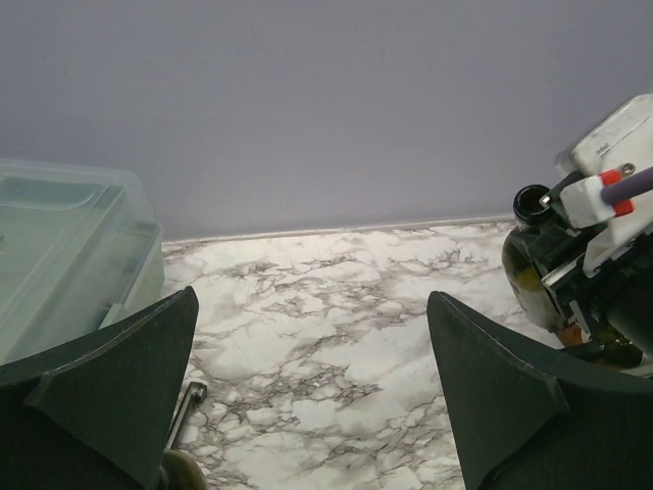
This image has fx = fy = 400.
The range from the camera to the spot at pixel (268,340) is 59.5 cm.
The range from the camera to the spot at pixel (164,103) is 56.8 cm.
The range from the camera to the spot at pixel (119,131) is 58.1 cm.
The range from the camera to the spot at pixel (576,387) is 6.2 cm.
